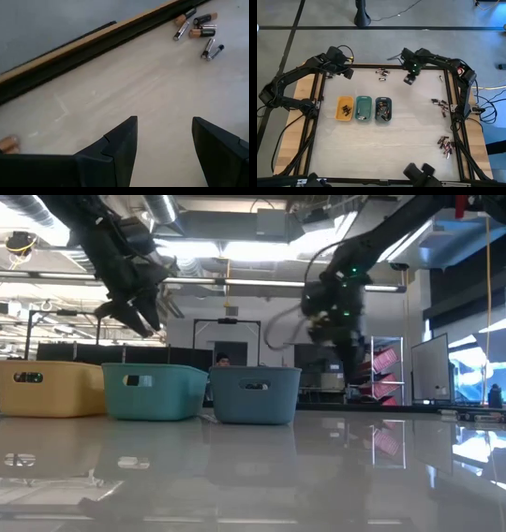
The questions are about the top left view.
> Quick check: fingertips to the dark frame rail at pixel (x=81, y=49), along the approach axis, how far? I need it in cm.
16.1 cm
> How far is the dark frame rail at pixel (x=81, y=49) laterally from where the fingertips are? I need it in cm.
10.5 cm left
